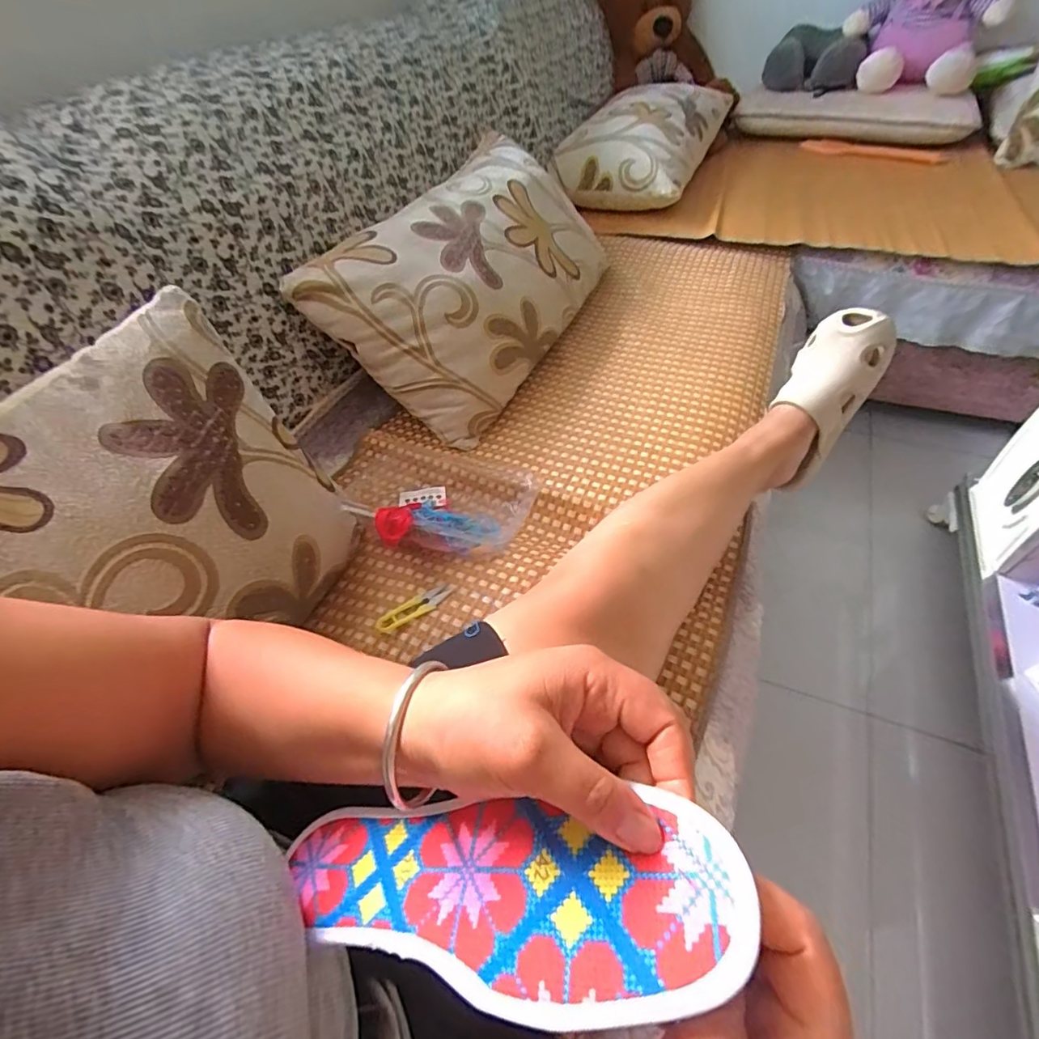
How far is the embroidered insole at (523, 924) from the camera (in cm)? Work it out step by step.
Edge pixels: (309, 930), (758, 894)
True span ≈ 19.9 cm
Apparent span = √((758 - 309)² + (930 - 894)²) = 450 px
Focal length ≈ 520 px
Distance = focal length × true span / apparent span = 520 × 19.9 / 450 = 23.0 cm
